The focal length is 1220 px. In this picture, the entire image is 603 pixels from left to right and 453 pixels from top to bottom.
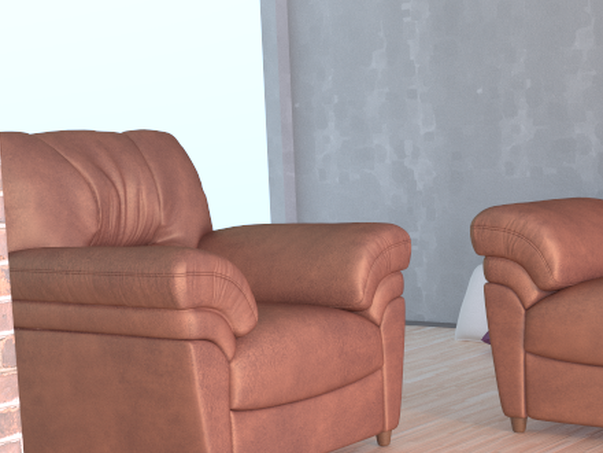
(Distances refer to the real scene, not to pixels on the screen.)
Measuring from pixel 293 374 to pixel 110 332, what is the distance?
0.46 meters

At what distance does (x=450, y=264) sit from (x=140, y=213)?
241cm

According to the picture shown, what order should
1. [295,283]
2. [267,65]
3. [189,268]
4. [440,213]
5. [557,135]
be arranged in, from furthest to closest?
1. [267,65]
2. [440,213]
3. [557,135]
4. [295,283]
5. [189,268]

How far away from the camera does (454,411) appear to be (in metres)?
3.80

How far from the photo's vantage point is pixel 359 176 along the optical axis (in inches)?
232

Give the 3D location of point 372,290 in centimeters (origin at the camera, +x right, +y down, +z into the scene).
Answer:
(19, 17, 326)

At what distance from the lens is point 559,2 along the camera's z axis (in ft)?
17.0

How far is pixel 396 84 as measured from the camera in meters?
5.73

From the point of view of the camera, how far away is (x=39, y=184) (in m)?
3.24

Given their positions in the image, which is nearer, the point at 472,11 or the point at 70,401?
the point at 70,401

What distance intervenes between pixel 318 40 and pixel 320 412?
321 centimetres

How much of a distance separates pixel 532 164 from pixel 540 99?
0.28 meters

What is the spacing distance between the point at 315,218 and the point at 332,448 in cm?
302

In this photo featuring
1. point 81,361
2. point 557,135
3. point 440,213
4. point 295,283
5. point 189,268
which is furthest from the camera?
point 440,213

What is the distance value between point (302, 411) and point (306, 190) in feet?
10.3

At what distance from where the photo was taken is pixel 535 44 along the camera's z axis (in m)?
5.26

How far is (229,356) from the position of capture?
2.83 m

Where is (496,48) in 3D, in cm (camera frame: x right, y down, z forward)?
(85, -77, 538)

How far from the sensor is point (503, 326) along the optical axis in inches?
136

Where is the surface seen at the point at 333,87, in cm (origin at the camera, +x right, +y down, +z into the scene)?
(16, -67, 596)

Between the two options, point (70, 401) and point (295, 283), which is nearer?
point (70, 401)

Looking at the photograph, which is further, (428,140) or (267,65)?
(267,65)

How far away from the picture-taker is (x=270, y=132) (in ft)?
20.1
